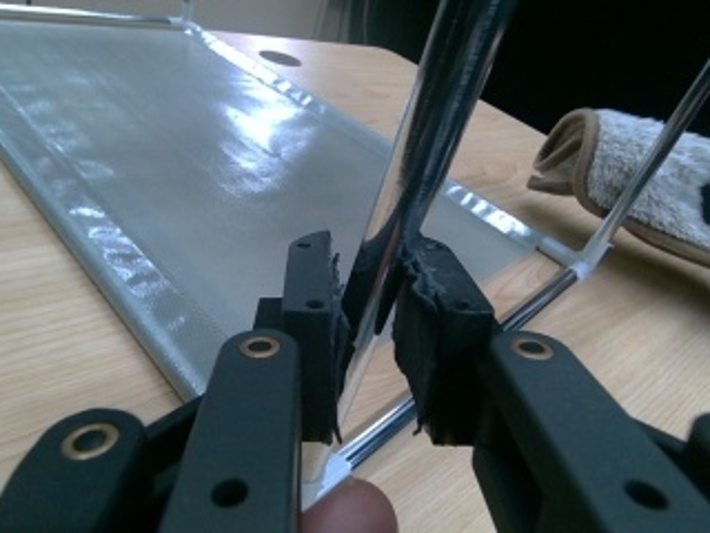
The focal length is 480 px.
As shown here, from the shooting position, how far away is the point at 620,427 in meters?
0.059

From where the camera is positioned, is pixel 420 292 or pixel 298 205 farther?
pixel 298 205

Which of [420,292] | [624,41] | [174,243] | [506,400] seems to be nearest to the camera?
[506,400]

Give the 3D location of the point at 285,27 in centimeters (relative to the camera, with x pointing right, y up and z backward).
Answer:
(-26.6, 90.2, -179.9)

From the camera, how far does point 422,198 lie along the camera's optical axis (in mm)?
87

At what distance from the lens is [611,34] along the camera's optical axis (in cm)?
97.3

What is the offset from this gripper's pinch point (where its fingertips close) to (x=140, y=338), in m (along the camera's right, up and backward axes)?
(-0.084, -0.026, -0.068)

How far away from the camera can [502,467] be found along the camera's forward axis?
7.3cm

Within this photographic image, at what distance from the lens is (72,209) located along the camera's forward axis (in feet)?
0.743

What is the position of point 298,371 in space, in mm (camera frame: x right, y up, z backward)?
(-8, -15, -68)

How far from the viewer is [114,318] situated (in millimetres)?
184

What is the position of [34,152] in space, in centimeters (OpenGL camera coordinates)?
(-18.0, 6.4, -25.5)

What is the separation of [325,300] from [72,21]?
51.0cm

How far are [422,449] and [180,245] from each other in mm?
145

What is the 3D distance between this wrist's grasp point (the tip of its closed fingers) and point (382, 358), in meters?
0.108

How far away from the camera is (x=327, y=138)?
388 mm

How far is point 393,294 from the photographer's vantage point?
9.8 cm

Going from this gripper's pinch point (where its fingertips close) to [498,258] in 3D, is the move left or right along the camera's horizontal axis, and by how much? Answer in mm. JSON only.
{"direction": "right", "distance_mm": 89}

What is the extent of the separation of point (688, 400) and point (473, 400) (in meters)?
0.231

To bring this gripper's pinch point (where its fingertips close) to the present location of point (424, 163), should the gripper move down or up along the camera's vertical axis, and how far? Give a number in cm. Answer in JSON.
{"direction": "up", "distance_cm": 2.0}

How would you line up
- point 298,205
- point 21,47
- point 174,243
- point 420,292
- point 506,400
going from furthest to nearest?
point 21,47
point 298,205
point 174,243
point 420,292
point 506,400

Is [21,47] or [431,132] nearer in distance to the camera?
[431,132]

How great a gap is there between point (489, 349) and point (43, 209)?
0.229 m

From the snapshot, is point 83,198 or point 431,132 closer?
point 431,132

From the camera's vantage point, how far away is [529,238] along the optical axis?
1.138 ft

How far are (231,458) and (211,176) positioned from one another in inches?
10.30

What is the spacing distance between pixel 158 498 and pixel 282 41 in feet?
2.073
